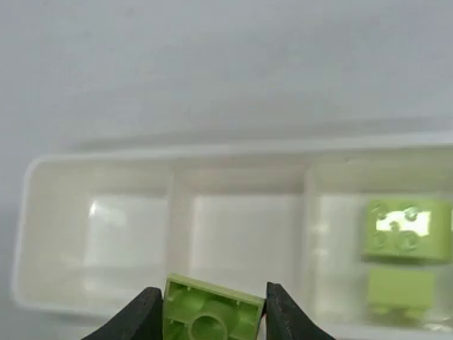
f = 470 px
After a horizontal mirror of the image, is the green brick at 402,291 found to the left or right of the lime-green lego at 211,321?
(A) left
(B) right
A
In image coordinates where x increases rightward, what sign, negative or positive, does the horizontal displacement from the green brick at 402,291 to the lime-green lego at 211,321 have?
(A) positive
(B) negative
B
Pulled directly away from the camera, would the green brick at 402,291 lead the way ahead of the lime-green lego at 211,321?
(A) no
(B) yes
B
